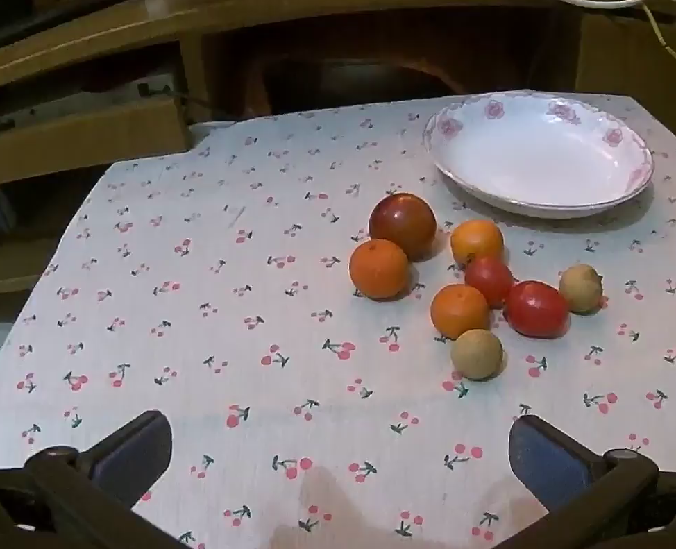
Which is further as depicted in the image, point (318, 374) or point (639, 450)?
point (318, 374)

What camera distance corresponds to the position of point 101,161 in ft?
1.601

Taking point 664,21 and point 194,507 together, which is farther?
point 664,21

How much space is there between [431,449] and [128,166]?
402 mm

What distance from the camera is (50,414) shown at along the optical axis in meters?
0.254

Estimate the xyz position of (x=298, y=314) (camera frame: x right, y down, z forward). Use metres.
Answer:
(-0.023, 0.024, 0.304)

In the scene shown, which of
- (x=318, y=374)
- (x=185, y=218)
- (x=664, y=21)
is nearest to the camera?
(x=318, y=374)

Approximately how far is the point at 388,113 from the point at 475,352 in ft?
1.042

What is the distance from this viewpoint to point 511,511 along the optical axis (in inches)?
7.86

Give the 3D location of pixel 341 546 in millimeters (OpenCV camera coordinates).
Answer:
(1, 114, 196)

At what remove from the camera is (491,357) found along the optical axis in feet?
0.815

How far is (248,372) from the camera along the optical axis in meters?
0.274

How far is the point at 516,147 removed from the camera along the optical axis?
1.343 ft

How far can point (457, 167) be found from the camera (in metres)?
0.386

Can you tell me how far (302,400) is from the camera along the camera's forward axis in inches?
10.14

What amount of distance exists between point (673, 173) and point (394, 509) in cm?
37.2

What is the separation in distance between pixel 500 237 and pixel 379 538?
0.626 ft
